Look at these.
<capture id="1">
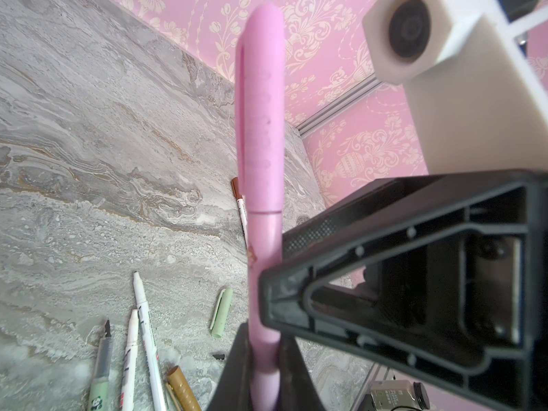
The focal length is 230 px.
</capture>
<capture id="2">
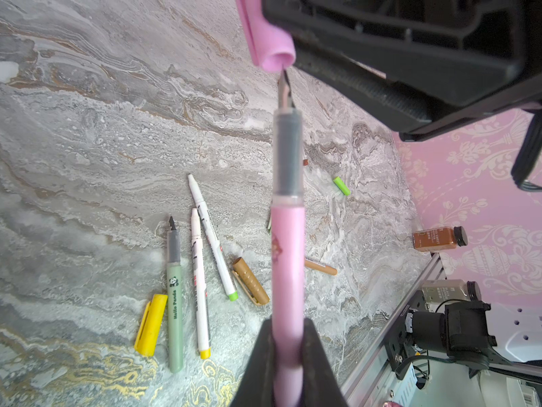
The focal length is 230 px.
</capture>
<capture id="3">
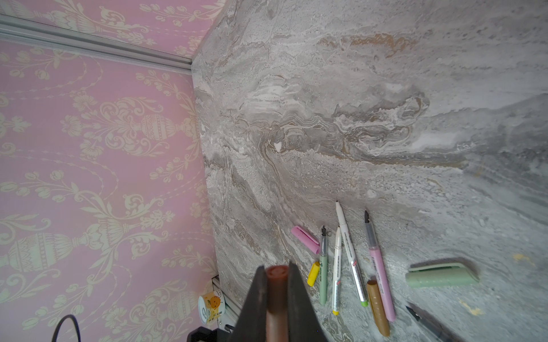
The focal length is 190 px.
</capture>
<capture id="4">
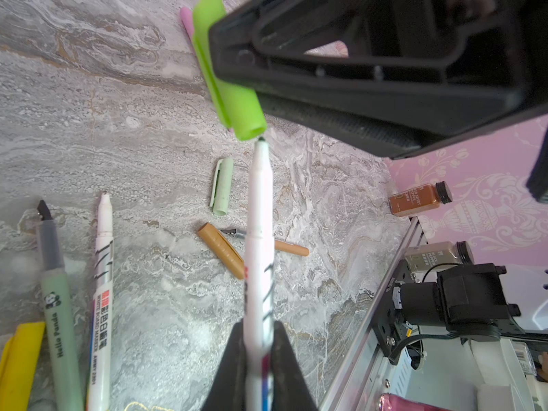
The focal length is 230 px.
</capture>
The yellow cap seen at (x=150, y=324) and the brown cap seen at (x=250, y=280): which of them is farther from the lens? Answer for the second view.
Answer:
the brown cap
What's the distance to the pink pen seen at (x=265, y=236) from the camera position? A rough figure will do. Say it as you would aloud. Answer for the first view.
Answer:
three inches
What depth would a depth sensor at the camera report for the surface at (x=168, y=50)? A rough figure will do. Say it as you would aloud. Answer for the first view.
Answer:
seventeen inches
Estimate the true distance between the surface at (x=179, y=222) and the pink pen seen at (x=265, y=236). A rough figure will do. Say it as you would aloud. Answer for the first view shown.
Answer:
ten inches
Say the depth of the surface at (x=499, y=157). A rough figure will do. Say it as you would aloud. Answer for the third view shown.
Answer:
six inches
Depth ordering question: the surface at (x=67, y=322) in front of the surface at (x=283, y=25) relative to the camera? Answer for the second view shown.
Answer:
no
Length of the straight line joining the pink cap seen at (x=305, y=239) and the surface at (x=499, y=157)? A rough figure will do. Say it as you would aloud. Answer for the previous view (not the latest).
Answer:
nine inches
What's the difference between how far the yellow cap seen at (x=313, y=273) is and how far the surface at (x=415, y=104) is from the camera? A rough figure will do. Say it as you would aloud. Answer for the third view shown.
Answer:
five inches
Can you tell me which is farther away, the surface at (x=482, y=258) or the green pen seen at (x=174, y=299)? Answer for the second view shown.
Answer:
the surface at (x=482, y=258)
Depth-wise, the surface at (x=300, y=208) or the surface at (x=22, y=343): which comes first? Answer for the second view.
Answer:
the surface at (x=300, y=208)
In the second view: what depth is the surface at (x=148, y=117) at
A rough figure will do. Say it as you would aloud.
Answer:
nine inches
